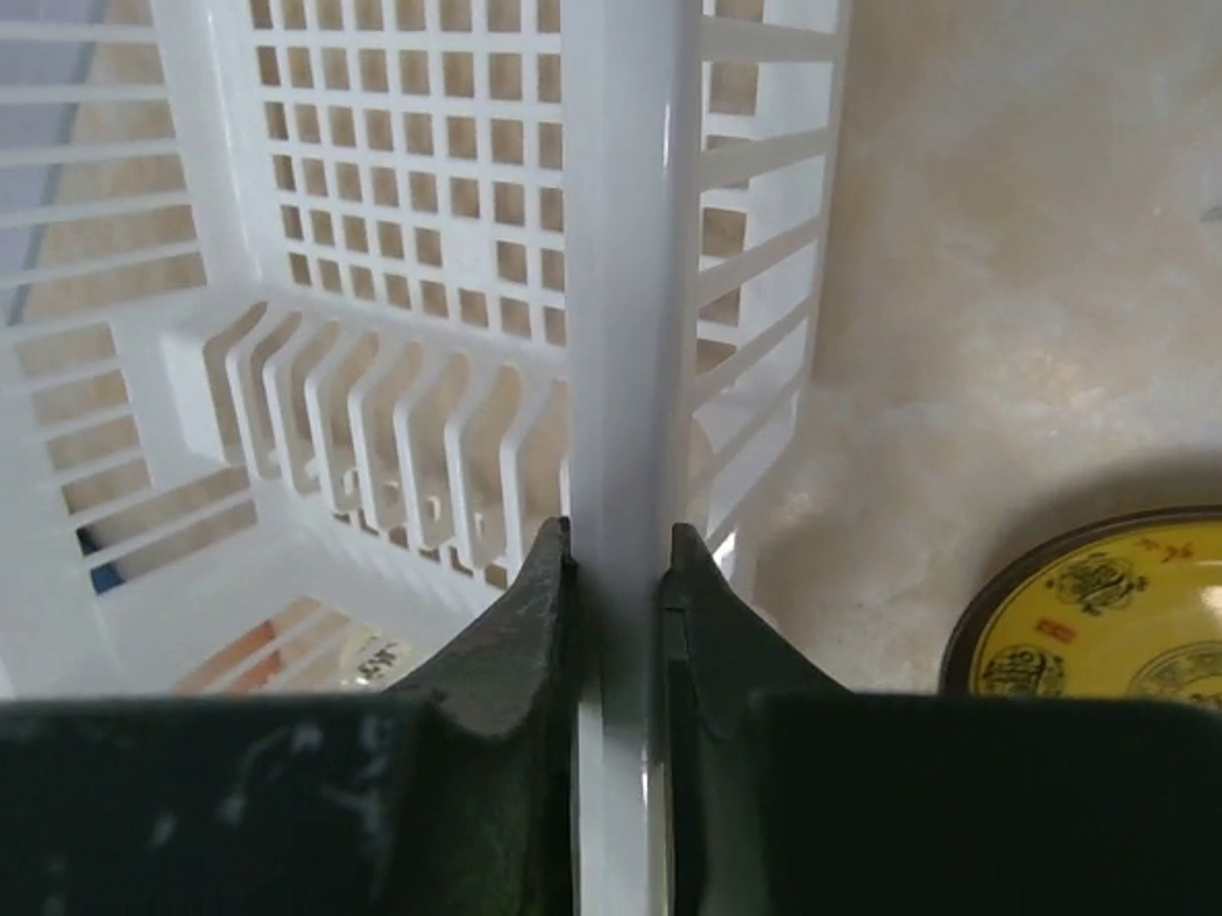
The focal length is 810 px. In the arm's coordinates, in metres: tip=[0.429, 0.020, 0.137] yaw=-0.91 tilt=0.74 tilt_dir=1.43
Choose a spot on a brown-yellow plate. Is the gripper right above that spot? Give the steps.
Brown-yellow plate: pixel (1173, 604)
Going straight down, the gripper lands at: (850, 374)
Offset right in the picture ≈ 0.095 m
Offset up in the picture ≈ -0.047 m
Picture right, in the arm's axes = (cos(yaw), sin(yaw)) = (cos(-0.91), sin(-0.91)) = (0.614, -0.790)
Picture up, in the arm's axes = (-sin(yaw), cos(yaw)) = (0.790, 0.614)
Move = offset right · picture right + offset up · picture up = 0.095 · (0.614, -0.790) + (-0.047) · (0.790, 0.614) = (0.021, -0.104) m
New position = tip + move = (0.429, 0.020) + (0.021, -0.104) = (0.450, -0.084) m
Distance to move = √(0.021² + (-0.104)²) = 0.106 m
Lined up (within 0.02 m)? 0.106 ≥ 0.02, so no
